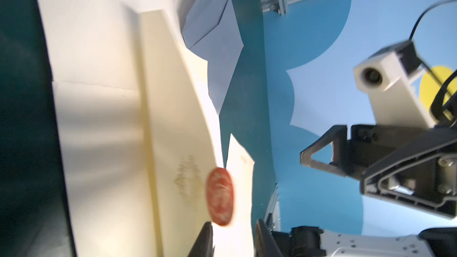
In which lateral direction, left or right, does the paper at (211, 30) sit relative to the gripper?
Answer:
Left
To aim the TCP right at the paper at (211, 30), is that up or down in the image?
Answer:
Up
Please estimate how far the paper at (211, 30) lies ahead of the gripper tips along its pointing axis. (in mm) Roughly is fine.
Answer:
208 millimetres
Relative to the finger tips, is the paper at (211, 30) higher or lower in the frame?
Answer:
Higher
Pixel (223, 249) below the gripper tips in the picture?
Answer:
Yes
